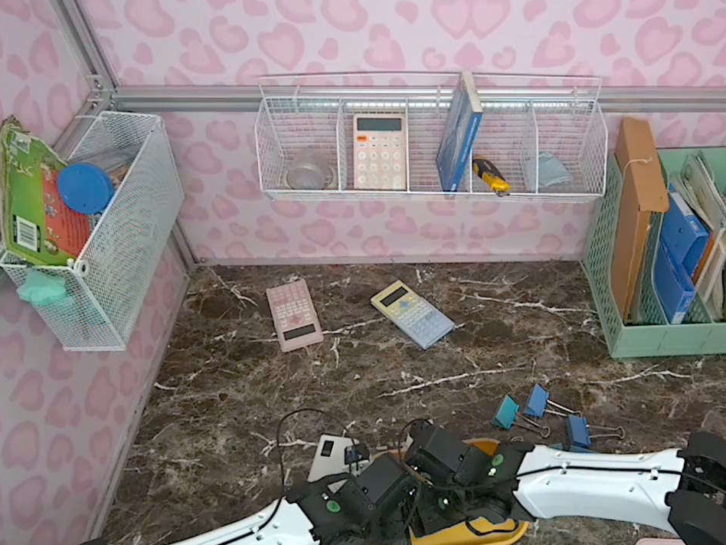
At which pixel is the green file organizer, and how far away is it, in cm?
(695, 251), 98.1 cm
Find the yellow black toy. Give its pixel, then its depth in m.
(484, 169), 0.975 m
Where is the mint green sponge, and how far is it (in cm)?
(39, 285), 64.5 cm
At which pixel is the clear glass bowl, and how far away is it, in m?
(304, 178), 0.984 m
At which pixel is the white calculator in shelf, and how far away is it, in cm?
(377, 141), 95.5 cm
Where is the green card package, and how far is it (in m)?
(37, 226), 0.706 m
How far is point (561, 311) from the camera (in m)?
1.139
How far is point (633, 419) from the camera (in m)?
0.991
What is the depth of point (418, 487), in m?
0.688
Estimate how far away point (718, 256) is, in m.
0.960
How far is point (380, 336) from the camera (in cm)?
111.0
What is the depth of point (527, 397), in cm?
100.5
